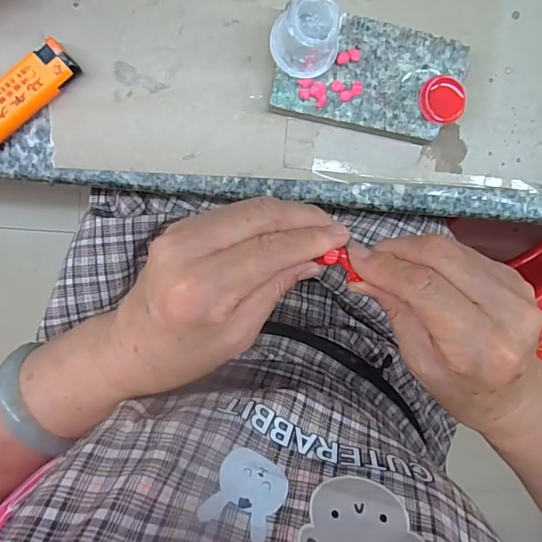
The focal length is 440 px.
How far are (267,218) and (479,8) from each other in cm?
20.1

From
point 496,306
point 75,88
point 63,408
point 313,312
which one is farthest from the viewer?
point 313,312

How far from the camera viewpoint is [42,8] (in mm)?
249

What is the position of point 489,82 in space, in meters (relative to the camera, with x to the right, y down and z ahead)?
(0.140, -0.120, 0.270)

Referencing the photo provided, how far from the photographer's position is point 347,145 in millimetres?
274

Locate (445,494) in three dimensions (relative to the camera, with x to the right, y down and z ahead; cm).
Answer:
(8.6, 10.9, 22.1)

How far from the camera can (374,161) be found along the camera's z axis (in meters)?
0.276

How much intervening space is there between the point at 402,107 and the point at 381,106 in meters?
0.013

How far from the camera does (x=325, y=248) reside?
0.209 metres

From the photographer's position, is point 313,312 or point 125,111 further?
point 313,312

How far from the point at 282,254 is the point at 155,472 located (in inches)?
4.16

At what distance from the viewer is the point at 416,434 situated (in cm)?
35.4

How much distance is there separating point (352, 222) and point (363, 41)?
0.581ft

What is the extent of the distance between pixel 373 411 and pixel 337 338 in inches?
2.38

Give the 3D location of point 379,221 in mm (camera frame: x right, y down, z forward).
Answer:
(102, -47, 409)

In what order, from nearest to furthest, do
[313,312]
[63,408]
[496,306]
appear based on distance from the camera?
[496,306], [63,408], [313,312]

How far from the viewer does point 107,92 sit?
262mm

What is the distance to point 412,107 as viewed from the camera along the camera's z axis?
25.5cm

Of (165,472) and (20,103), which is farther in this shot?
(20,103)

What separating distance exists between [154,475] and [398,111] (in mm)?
227

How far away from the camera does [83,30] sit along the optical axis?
255mm

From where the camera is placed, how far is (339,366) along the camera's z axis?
346mm
